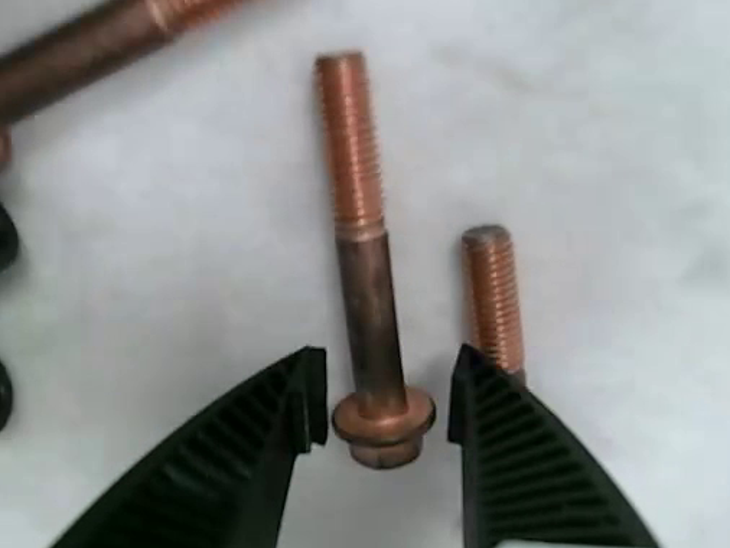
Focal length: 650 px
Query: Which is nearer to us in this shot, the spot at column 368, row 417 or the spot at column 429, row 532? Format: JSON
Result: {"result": "spot at column 368, row 417"}
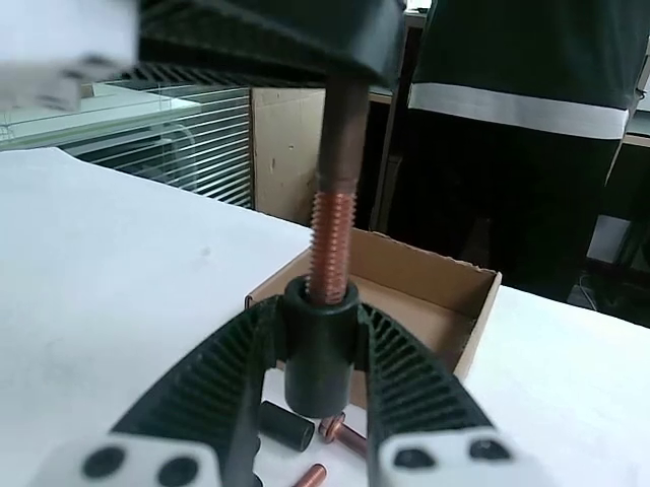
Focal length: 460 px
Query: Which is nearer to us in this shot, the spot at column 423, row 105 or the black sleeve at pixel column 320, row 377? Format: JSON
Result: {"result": "black sleeve at pixel column 320, row 377"}
